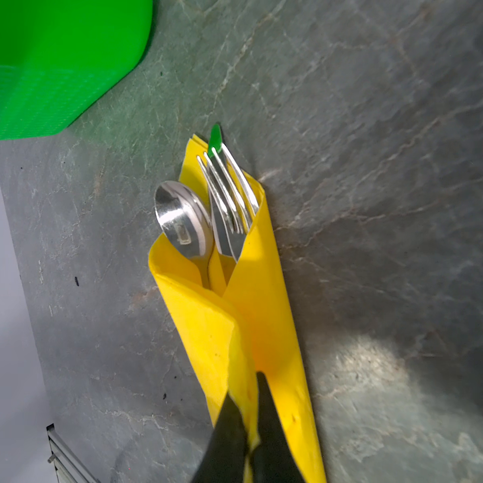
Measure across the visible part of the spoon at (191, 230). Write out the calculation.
True size: about 2.5 cm
Opposite edges: (172, 244), (209, 219)
Size in the image = sqrt((209 - 172)^2 + (244 - 219)^2) = 45 px
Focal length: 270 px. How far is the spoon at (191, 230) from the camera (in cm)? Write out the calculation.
Distance from the camera = focal length * true size / size in the image = 270 * 2.5 / 45 = 15.0 cm
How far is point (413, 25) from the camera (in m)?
0.083
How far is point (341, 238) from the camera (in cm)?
10.6
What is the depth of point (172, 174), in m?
0.168
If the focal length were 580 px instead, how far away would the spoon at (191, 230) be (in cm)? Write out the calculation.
Distance from the camera = focal length * true size / size in the image = 580 * 2.5 / 45 = 32.2 cm
